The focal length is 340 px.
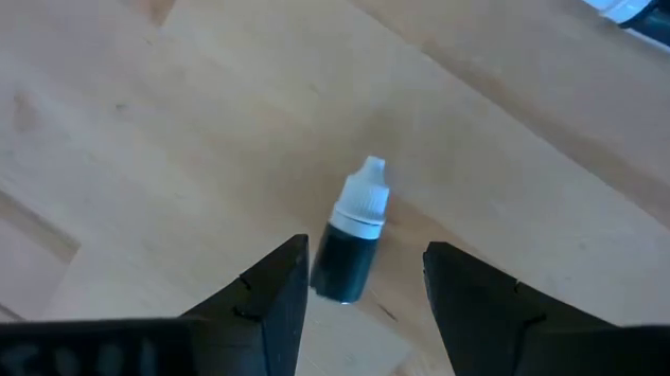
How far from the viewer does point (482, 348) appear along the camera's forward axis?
7.3 centimetres

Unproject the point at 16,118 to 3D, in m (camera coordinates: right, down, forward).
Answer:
(-0.130, -0.029, 0.141)

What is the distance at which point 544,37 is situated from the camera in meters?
0.125

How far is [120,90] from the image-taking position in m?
0.137

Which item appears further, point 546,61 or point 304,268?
point 546,61

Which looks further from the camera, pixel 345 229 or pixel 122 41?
pixel 122 41

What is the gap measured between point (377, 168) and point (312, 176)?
26 mm

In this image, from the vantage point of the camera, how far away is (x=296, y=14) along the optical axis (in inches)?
5.13

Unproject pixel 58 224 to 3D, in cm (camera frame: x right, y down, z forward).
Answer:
(-11.5, 1.5, 14.2)

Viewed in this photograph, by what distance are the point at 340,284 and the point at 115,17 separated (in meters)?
0.135

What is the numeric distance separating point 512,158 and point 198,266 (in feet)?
0.427

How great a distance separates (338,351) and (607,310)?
106 mm

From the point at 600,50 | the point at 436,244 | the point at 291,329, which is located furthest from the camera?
the point at 600,50

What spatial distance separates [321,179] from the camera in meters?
0.134

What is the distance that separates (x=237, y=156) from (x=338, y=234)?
5.3 cm

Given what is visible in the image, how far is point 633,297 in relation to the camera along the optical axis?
0.128 metres

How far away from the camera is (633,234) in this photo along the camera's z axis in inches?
5.00

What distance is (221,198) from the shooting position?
0.137m

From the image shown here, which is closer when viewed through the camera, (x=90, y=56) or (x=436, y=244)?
(x=436, y=244)

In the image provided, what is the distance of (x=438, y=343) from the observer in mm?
134

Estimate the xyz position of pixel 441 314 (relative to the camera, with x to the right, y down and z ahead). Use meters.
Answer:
(0.029, 0.034, 0.092)

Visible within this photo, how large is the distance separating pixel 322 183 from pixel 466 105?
0.062 m

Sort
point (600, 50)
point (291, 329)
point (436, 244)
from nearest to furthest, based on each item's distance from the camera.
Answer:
1. point (291, 329)
2. point (436, 244)
3. point (600, 50)
